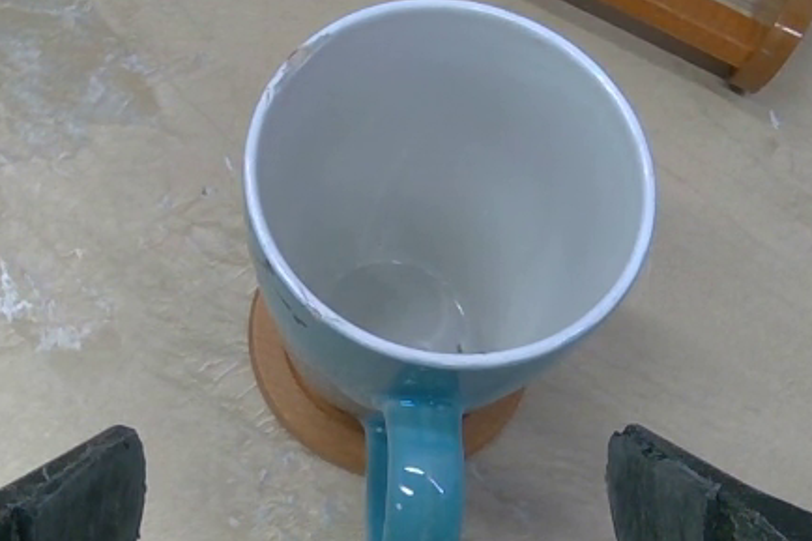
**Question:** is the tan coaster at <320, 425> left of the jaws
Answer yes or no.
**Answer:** yes

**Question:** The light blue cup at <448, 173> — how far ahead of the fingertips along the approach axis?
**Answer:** 90 mm

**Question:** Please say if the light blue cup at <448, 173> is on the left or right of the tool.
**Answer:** right

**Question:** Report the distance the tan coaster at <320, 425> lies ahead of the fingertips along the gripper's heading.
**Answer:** 56 mm

